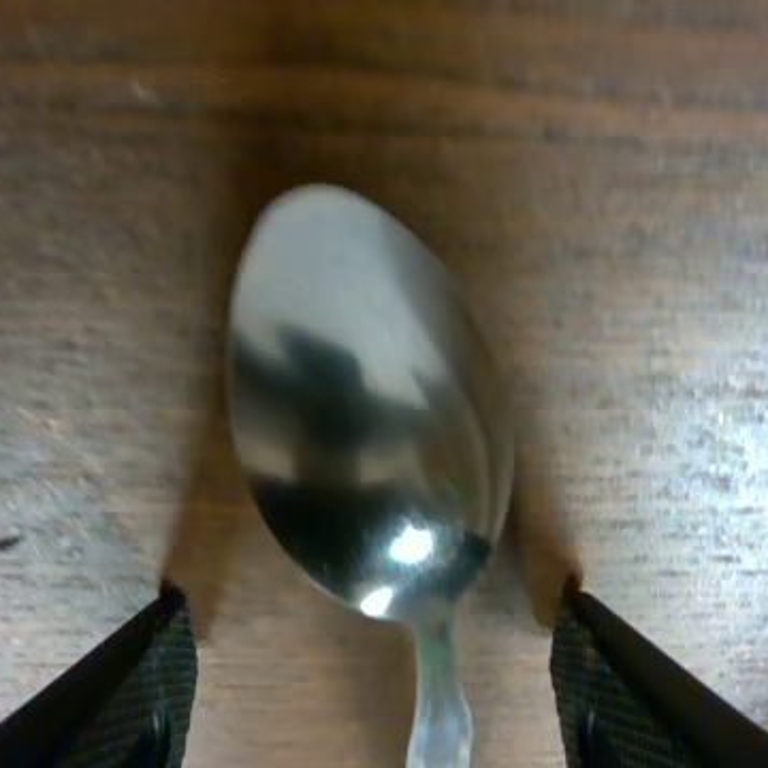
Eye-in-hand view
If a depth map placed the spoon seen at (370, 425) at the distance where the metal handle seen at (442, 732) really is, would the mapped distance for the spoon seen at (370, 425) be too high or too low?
too high
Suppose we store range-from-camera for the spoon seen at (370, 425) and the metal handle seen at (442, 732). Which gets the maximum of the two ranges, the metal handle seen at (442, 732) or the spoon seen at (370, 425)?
the metal handle
